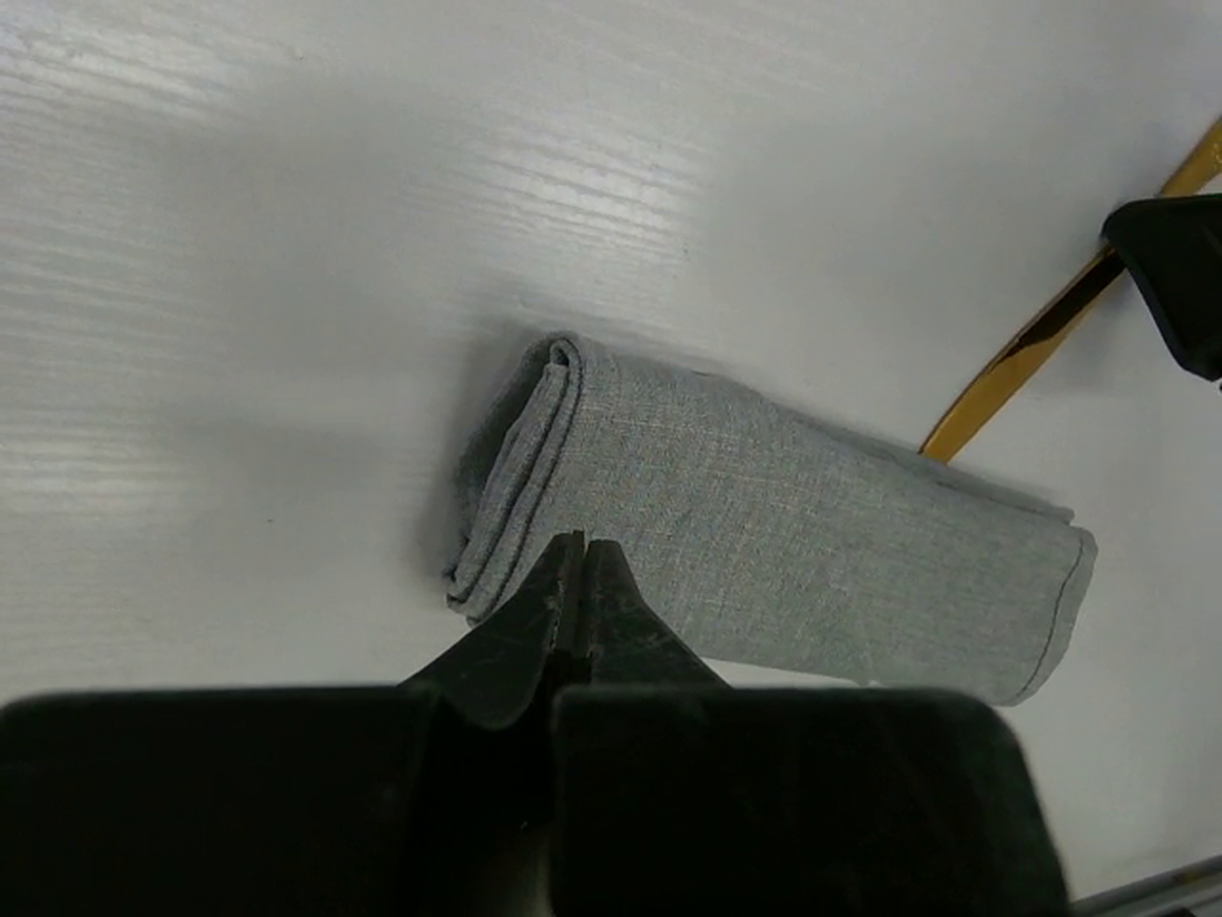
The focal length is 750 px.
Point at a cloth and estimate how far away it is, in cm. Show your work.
Position in the image: (795, 543)
Edge pixels: (751, 663), (792, 410)
Span in the image = √((792 - 751)² + (663 - 410)²) = 256 px
True span ≈ 8.3 cm
Depth = focal length × true span / span in the image = 750 × 8.3 / 256 = 24.3 cm
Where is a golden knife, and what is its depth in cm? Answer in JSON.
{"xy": [1045, 333], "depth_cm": 28.1}
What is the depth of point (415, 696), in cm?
3.6
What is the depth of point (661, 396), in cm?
18.8
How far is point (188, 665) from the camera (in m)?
0.19
